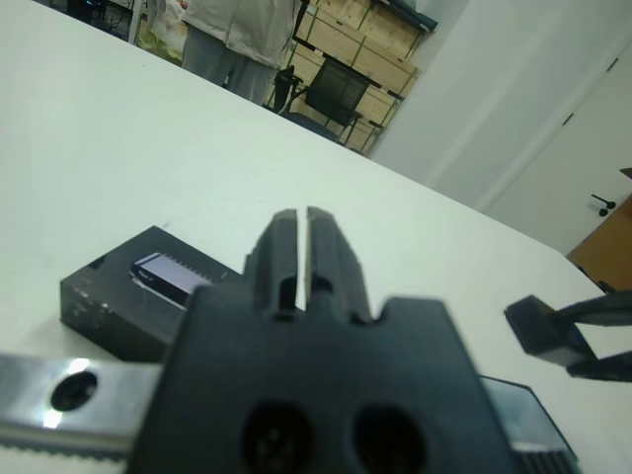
> Distance of the person at (237, 39) relative to the spot at (615, 118)?
[A] 106.5 centimetres [B] 55.7 centimetres [C] 203.7 centimetres [D] 389.5 centimetres
C
> Distance of the spot at (118, 130) relative to the spot at (118, 110)?
[A] 4.9 centimetres [B] 7.1 centimetres [C] 10.3 centimetres
A
> Distance of the spot at (226, 212) relative to the spot at (540, 155)?
[A] 341.9 centimetres [B] 240.1 centimetres
B
> Distance of the spot at (588, 104) relative to the spot at (129, 132)?
[A] 250.9 centimetres [B] 169.1 centimetres [C] 76.7 centimetres [D] 113.9 centimetres
A
